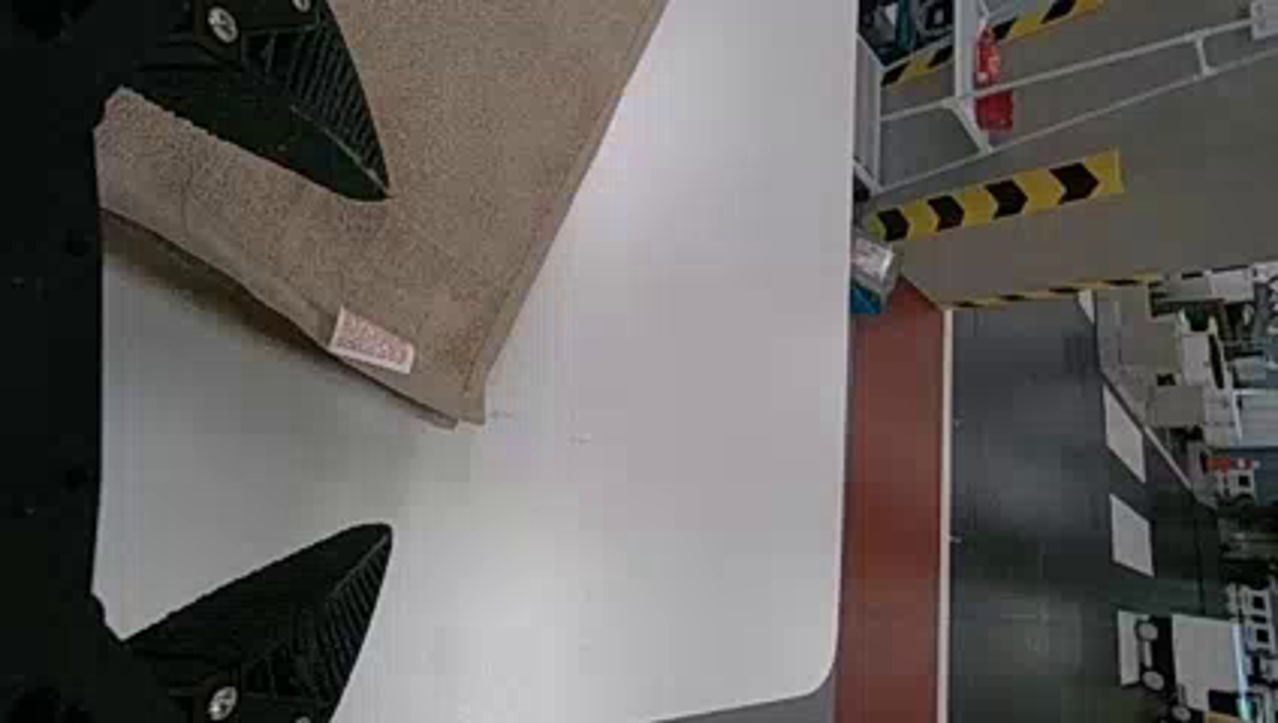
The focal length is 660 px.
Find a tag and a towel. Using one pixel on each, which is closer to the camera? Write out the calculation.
Tag: pixel (375, 341), depth ≈ 22.8 cm
Towel: pixel (468, 134), depth ≈ 28.9 cm
Compare the depths: 22.8 < 28.9
Closer: tag
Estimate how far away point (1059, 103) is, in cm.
203.7
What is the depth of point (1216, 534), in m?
9.448
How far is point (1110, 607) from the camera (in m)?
4.889
